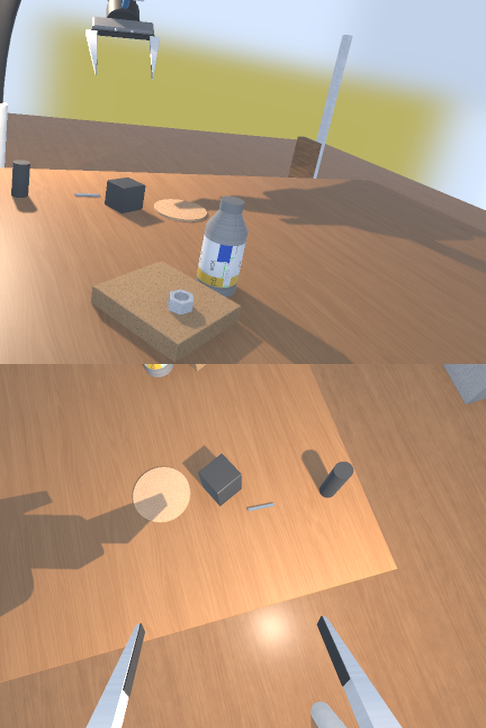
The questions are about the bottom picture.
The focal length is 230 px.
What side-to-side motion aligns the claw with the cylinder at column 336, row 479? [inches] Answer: right: 6.3 inches
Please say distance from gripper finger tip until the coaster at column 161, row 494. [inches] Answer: 12.0 inches
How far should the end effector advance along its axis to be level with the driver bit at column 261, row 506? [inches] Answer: 9.7 inches
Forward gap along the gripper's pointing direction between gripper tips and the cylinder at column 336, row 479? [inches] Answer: 8.7 inches
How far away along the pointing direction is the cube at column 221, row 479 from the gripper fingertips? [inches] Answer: 9.8 inches
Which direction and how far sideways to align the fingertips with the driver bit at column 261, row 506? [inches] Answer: right: 2.7 inches
